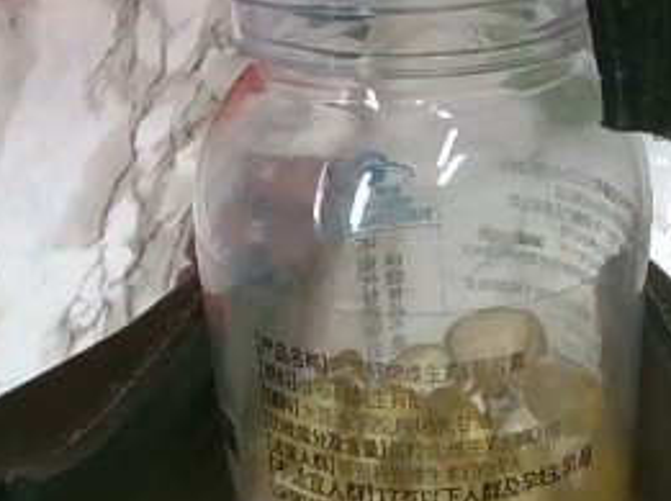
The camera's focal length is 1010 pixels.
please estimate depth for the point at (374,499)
Close to 10.4 cm.
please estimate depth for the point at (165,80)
Close to 42.3 cm.
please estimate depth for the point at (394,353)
Close to 9.7 cm.
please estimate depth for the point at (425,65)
Close to 8.8 cm.
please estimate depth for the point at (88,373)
Close to 10.5 cm.
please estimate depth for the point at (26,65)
Close to 45.0 cm.
